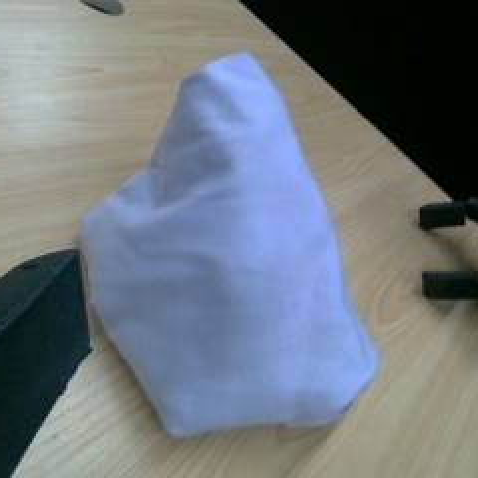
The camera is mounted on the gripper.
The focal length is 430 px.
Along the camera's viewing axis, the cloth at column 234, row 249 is 16.3 centimeters out.
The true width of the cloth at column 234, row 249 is 10.5 centimeters.
